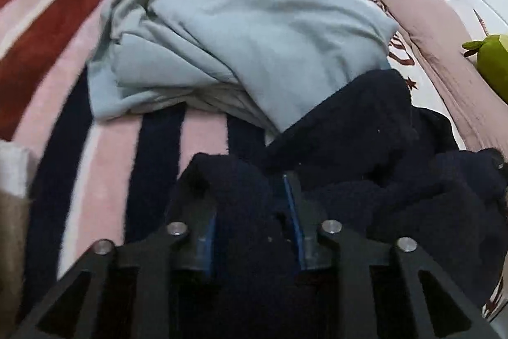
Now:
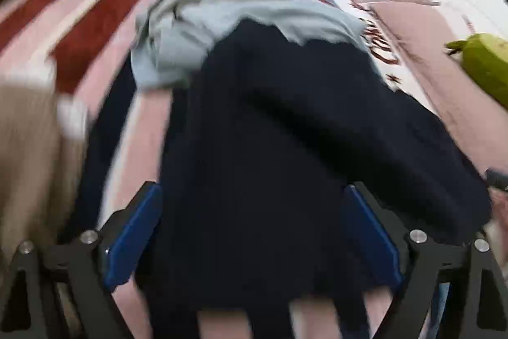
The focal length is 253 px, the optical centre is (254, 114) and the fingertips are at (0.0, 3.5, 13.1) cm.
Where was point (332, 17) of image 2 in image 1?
[355, 12]
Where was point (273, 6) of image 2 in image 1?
out of view
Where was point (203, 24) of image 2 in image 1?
[179, 20]
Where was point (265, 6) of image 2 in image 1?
out of view
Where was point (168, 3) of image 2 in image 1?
out of view
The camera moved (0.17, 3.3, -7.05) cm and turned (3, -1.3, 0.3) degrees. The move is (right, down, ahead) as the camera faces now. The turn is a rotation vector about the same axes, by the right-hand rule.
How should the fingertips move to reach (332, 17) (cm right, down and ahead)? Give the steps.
Match in image 1: (355, 12)
Lens distortion: too large to triangulate
Depth by eye: about 28.2 cm
Right of the camera: about 9.6 cm
Down from the camera: about -11.9 cm
From the fingertips = (right, down, depth) - fingertips = (9.6, -11.9, 28.2) - (0.0, 3.5, 13.1) = (9.6, -15.4, 15.1) cm
Is that point where the fingertips would close? no
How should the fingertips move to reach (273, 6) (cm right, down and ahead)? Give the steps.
Match in image 1: out of view, so can't triangulate
Depth by eye: about 30.3 cm
Right of the camera: about 2.5 cm
Down from the camera: about -13.9 cm
From the fingertips = (right, down, depth) - fingertips = (2.5, -13.9, 30.3) - (0.0, 3.5, 13.1) = (2.5, -17.4, 17.2) cm
Is that point where the fingertips would close? no
